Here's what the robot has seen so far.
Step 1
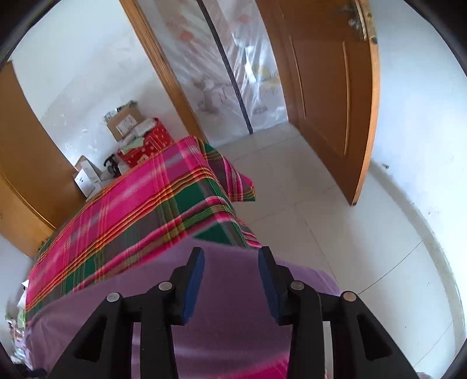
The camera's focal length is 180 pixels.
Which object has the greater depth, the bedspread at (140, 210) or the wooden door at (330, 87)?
the wooden door
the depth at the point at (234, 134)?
150.2 cm
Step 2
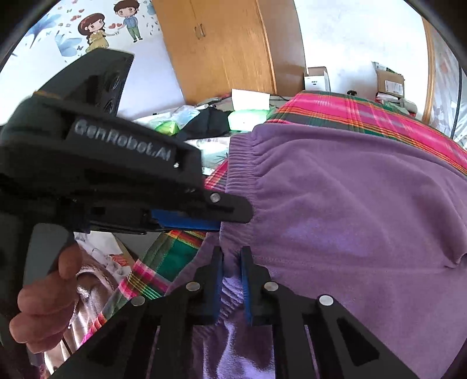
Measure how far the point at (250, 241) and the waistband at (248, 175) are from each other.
7.3 cm
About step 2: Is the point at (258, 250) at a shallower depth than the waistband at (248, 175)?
yes
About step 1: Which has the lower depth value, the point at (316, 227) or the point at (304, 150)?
the point at (316, 227)
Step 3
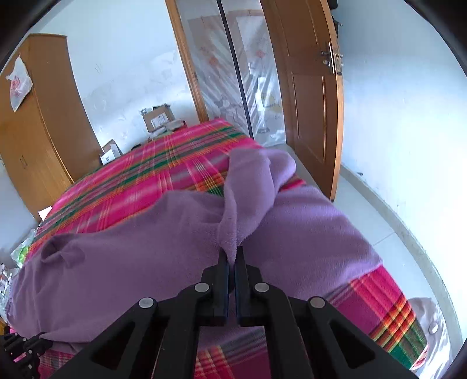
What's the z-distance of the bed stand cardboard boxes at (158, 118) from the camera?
114.1 cm
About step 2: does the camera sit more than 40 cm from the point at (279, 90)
yes
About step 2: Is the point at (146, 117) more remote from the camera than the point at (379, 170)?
yes
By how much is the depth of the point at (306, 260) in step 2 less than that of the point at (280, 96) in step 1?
121.5 cm
